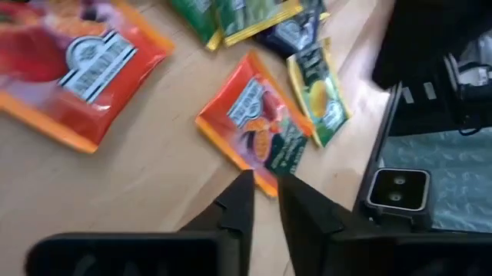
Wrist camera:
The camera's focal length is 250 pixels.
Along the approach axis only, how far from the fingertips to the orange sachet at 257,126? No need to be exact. 5 cm.
